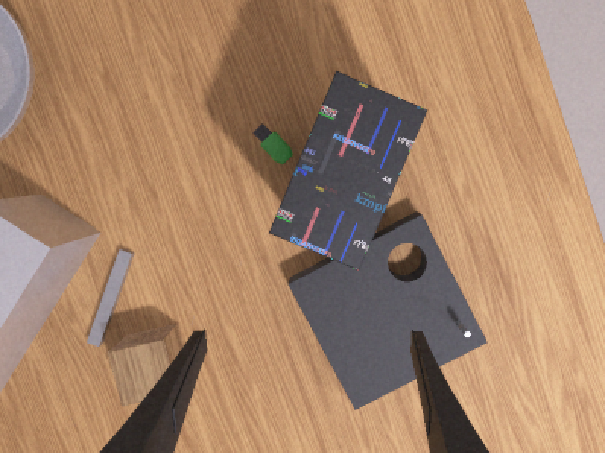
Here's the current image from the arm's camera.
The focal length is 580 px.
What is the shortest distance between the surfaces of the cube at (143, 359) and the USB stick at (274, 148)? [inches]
6.6
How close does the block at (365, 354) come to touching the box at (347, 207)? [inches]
0.3
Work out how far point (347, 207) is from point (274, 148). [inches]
6.7
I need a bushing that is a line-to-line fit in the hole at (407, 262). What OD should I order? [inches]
1.3
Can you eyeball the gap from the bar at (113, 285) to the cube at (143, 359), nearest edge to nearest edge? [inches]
0.7
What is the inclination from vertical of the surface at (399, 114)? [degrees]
90
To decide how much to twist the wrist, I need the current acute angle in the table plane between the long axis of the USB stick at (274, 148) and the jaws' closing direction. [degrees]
46
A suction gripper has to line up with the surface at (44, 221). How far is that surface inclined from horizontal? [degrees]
90
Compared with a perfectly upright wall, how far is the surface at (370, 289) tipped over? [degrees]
90
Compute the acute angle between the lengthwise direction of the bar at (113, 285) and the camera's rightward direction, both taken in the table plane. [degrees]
70
